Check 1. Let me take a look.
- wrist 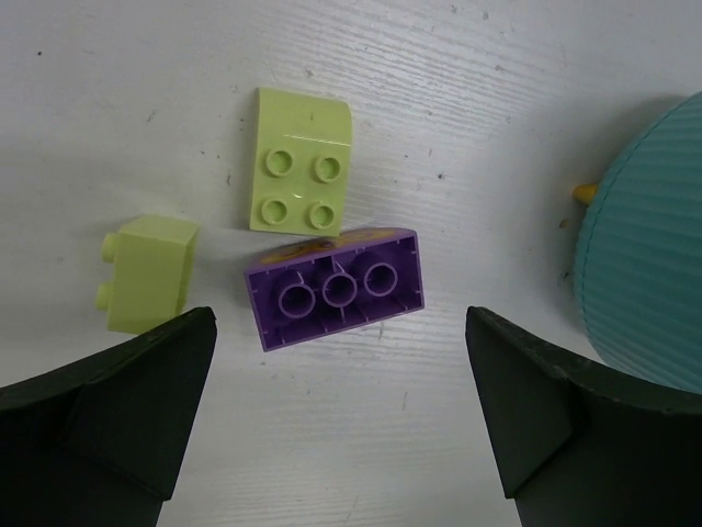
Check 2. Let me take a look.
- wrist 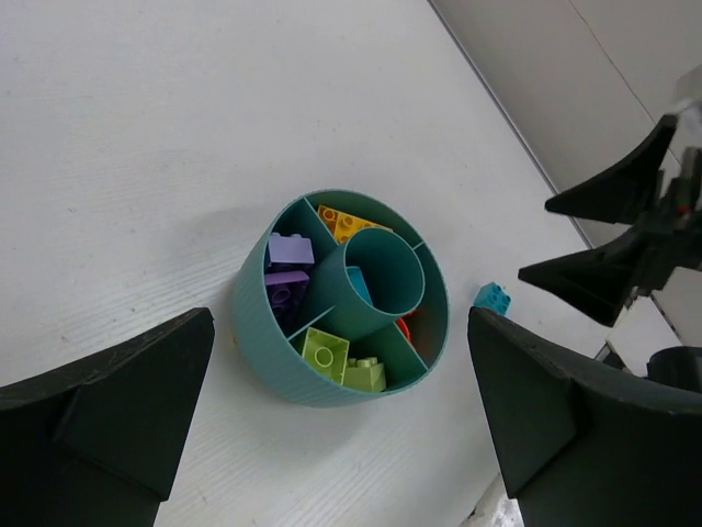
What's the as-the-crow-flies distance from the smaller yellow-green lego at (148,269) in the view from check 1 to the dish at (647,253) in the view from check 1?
16.8 cm
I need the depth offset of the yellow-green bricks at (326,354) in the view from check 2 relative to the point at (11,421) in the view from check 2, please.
22.1 cm
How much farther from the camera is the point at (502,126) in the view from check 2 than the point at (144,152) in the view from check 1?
55.3 cm
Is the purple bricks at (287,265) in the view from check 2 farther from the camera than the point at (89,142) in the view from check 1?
Yes
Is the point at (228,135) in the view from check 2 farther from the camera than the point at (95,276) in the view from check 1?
Yes
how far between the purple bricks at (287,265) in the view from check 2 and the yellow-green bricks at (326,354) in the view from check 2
6.4 cm
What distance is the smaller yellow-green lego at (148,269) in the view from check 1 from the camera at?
12.6 cm
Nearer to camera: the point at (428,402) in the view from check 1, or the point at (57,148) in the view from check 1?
The point at (57,148) in the view from check 1
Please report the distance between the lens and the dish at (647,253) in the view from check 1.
15.2 cm
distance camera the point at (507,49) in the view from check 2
74.8 cm
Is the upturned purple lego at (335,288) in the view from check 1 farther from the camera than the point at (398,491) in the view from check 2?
No
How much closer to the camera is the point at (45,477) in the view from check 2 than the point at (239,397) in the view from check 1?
11.0 cm
